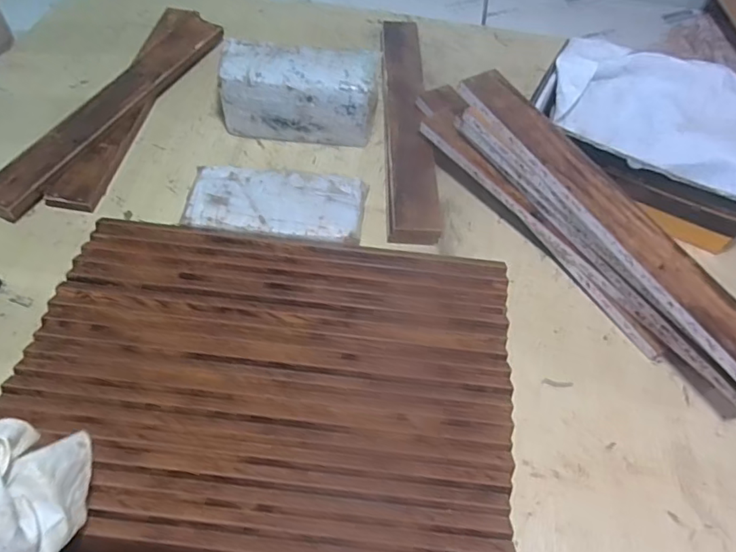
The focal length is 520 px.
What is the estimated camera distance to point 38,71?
78.5 centimetres

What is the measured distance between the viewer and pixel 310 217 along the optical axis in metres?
0.604

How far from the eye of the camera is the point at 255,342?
1.680 ft

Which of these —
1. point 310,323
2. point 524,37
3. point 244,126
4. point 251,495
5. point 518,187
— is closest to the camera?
point 251,495

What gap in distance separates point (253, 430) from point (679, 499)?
41.7 cm

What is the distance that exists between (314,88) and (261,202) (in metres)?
0.191

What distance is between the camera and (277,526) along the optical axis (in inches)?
16.49

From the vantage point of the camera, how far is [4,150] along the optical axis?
2.304ft

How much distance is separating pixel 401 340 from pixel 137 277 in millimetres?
287

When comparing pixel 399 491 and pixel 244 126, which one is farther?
pixel 244 126

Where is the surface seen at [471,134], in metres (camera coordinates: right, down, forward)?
(0.134, -0.184, 0.687)

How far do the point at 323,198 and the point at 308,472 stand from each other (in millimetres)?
314

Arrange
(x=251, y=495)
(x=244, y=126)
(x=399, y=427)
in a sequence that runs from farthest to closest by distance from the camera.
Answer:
(x=244, y=126) → (x=399, y=427) → (x=251, y=495)

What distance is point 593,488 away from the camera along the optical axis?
521 millimetres

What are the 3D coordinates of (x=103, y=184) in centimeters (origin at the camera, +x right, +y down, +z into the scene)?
(-35.2, -12.2, 67.5)

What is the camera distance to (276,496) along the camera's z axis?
43.3 cm

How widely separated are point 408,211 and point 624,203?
245mm

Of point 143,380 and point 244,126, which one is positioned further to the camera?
point 244,126

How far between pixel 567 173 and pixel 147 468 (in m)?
0.538

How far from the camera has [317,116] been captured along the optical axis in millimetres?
723

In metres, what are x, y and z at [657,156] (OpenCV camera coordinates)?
(0.369, -0.153, 0.689)

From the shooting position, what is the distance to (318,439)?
46.1 cm
